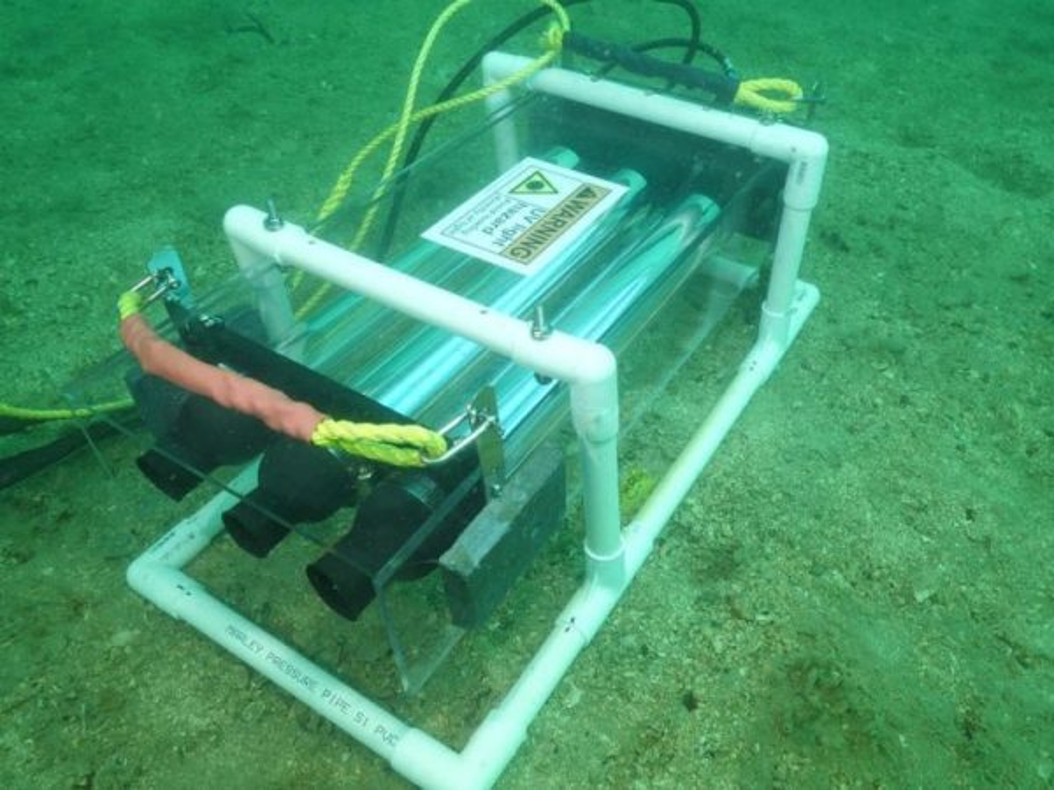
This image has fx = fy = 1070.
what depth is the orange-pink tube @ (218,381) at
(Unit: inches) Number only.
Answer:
35
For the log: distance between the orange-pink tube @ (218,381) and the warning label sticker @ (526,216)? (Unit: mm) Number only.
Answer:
425
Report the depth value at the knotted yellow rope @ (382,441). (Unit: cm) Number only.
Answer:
86
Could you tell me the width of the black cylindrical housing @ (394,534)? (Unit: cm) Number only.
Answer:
8
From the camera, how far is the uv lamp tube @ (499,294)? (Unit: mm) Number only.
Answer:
1196
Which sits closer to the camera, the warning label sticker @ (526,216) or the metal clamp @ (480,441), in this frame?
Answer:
metal clamp
